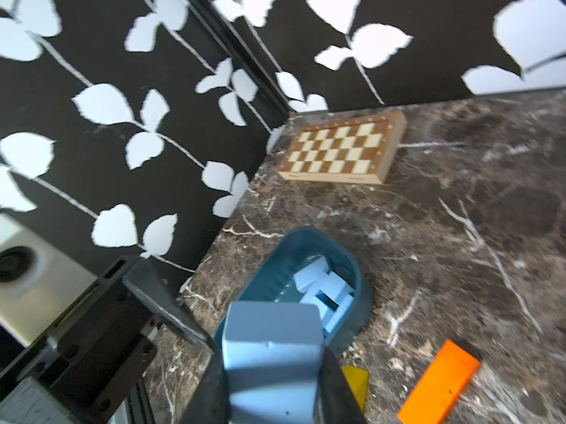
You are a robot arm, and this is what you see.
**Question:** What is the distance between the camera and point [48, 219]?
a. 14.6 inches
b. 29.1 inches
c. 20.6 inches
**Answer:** c

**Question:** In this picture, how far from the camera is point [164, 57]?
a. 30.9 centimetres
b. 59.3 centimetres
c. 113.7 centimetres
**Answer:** b

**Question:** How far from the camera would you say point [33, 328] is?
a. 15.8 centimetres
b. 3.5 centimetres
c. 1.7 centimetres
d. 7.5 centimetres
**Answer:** a

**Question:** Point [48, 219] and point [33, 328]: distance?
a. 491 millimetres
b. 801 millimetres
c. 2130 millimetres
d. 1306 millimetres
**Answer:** a

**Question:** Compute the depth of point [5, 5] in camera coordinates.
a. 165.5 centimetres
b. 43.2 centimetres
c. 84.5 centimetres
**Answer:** b

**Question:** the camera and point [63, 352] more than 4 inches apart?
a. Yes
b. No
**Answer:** a

